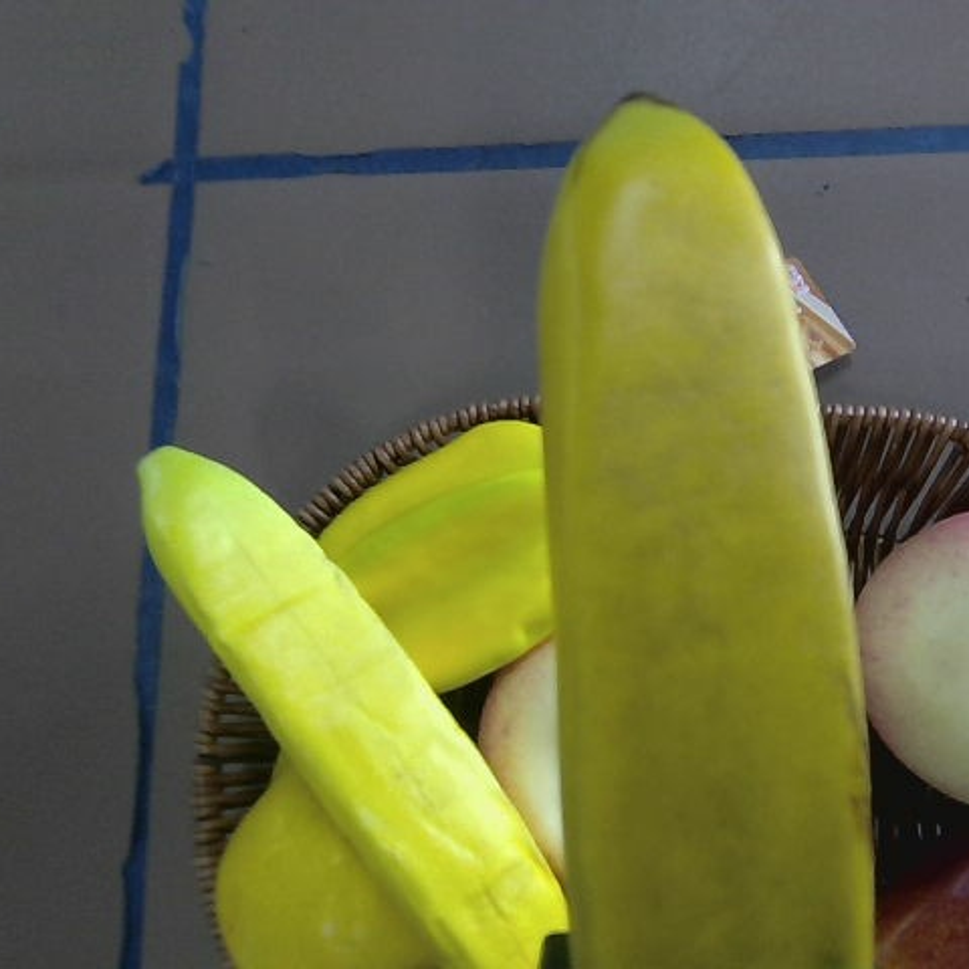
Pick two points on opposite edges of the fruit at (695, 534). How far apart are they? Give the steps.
True size ≈ 2.8 cm
Endpoints: (551, 542), (839, 528)
Size in the image = √((839 − 551)² + (542 − 528)²) = 288 px
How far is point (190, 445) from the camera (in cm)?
34.7
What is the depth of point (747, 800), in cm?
8.1
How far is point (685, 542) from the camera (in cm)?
8.5
